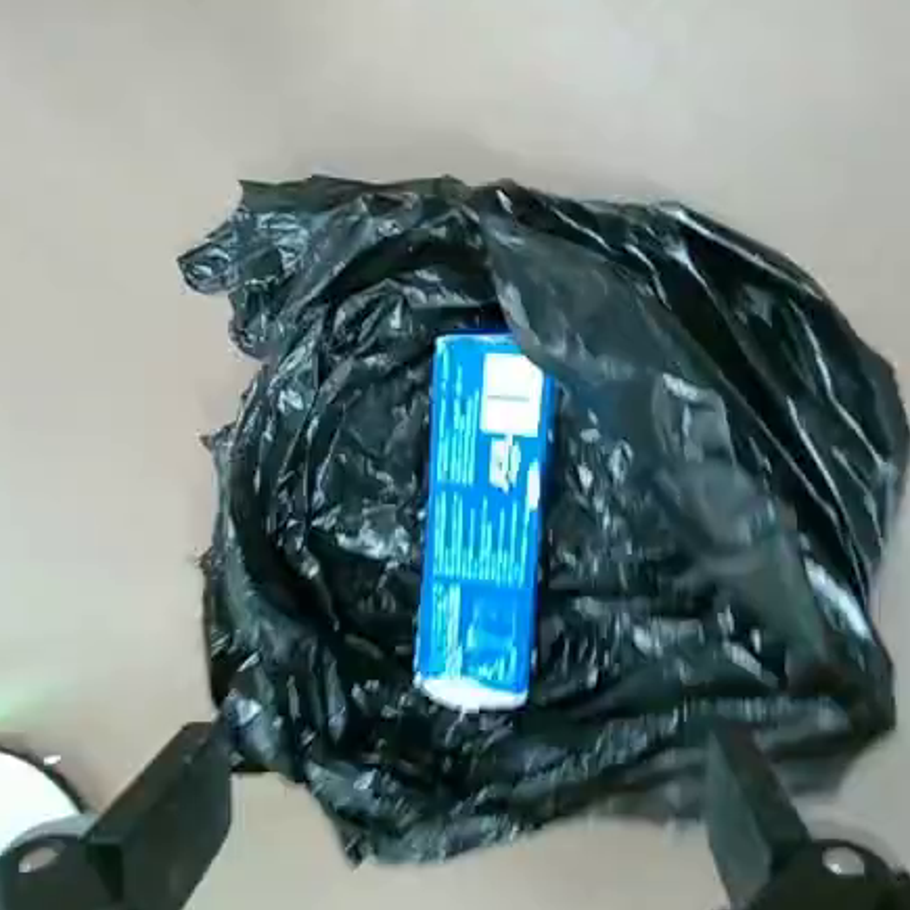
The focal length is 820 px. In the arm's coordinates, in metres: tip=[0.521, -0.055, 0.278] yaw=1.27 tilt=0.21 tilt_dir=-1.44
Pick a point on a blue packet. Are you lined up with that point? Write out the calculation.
Blue packet: pixel (482, 515)
Spot straight below the gripper: (609, 462)
Gap right in the image ≈ -0.054 m
Gap up in the image ≈ -0.017 m
Image right, in the arm's axes = (cos(yaw), sin(yaw)) = (cos(1.27), sin(1.27)) = (0.296, 0.955)
Image up, in the arm's axes = (-sin(yaw), cos(yaw)) = (-0.955, 0.296)
Move = gap right × image right + gap up × image up = -0.054 × (0.296, 0.955) + (-0.017) × (-0.955, 0.296) = (0.000, -0.057) m
Target = tip + move = (0.521, -0.055) + (0.000, -0.057) = (0.521, -0.112) m
Length of the move = √(0.000² + (-0.057)²) = 0.057 m
Lined up (within 0.02 m)? 0.057 ≥ 0.02, so no
